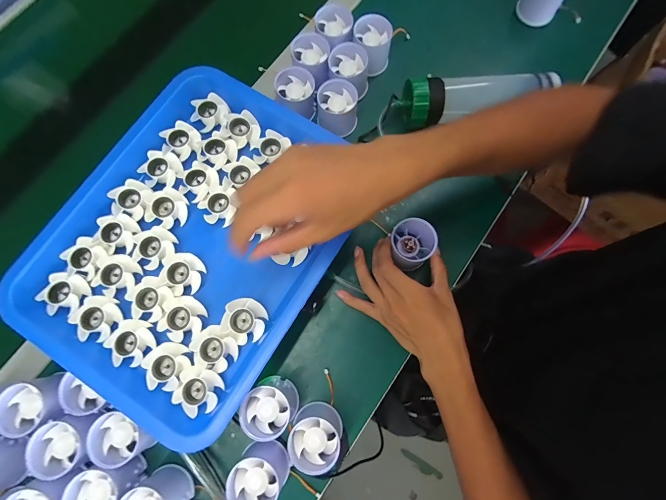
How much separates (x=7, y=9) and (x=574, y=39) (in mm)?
970

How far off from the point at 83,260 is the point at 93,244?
0.020m

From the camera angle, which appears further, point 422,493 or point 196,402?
point 422,493

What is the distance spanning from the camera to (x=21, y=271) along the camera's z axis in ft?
1.025

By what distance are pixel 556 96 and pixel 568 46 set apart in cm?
35.7

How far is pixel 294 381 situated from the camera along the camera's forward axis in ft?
1.215

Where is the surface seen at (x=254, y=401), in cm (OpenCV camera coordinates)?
(-8.5, 16.4, 33.8)

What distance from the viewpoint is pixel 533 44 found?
1.714 feet

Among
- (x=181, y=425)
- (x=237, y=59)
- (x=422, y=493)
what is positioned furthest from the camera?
(x=237, y=59)

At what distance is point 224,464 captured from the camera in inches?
13.81

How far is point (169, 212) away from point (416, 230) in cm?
29.0

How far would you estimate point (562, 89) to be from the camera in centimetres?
29.0

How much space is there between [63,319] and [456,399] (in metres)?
0.415

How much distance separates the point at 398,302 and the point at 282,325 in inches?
4.95

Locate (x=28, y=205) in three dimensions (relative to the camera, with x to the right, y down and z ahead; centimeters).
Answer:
(-89.6, -13.0, 91.7)

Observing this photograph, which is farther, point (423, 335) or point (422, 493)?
point (422, 493)

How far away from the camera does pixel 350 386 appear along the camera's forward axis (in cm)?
36.8

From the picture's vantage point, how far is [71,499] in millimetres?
307

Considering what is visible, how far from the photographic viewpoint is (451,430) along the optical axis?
342 mm

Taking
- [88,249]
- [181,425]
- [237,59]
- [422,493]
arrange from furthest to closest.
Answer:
[237,59], [422,493], [88,249], [181,425]

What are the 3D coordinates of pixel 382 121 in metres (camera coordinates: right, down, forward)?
(0.066, -0.171, 0.417)

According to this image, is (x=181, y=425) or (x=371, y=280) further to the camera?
(x=371, y=280)

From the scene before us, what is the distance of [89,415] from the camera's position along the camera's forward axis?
0.323 metres
